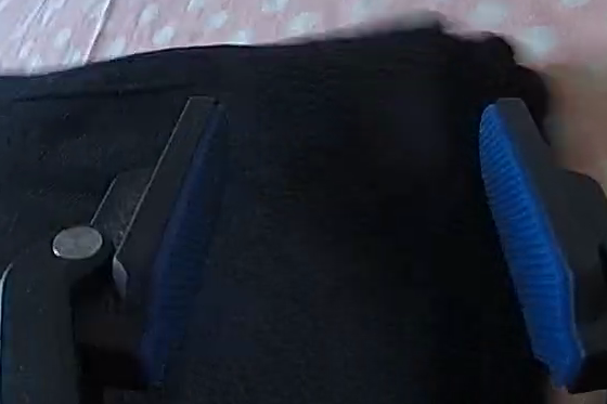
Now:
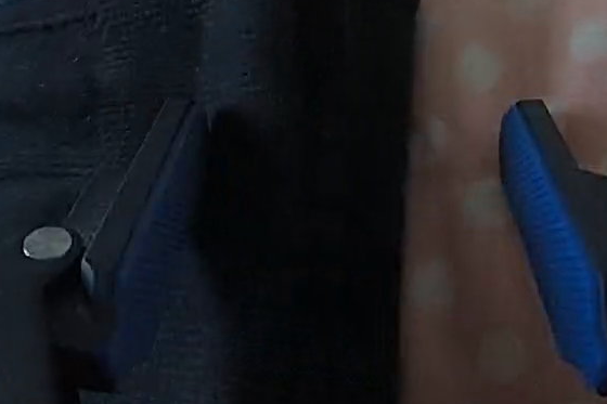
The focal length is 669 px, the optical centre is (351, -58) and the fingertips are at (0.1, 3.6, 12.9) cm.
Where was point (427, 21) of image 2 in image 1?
[562, 128]
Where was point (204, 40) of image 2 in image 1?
[350, 138]
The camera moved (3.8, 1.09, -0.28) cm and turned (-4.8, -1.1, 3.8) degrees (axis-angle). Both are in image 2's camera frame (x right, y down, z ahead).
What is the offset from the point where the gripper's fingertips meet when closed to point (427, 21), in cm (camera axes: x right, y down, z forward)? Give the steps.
Same point in image 1: (562, 128)
Lens distortion: too large to triangulate
Estimated depth ≈ 15.4 cm
Right of the camera = (x − centre x) × depth ÷ focal length = (427 − 351) × 15.4 ÷ 669 = 1.7 cm
Down from the camera = (y − centre y) × depth ÷ focal length = (21 − (-58)) × 15.4 ÷ 669 = 1.8 cm
Offset = (right, down, depth) − fingertips = (1.7, 1.8, 15.4) − (0.1, 3.6, 12.9) = (1.6, -1.8, 2.5) cm
Would the fingertips close on that exact spot? no
